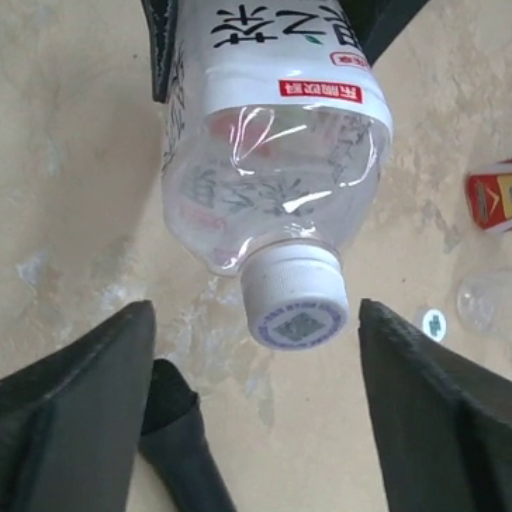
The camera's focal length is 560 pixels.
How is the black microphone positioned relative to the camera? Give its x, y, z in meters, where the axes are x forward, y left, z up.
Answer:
0.316, 0.049, -0.114
